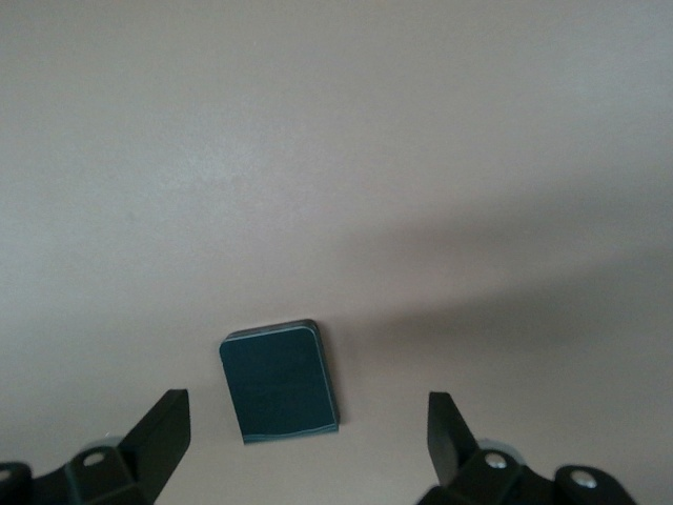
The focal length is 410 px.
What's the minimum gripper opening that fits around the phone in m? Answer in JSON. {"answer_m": 0.074}
